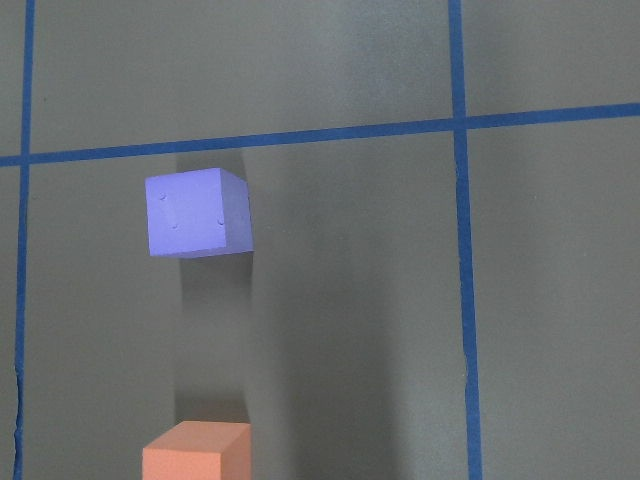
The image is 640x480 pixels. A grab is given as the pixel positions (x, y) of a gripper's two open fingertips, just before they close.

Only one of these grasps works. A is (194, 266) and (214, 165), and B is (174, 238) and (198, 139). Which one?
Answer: A

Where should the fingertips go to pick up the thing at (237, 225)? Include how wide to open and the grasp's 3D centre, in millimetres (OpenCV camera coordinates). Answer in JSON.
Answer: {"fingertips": [[201, 164], [207, 268]], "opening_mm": 85, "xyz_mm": [-93, -18, 371]}

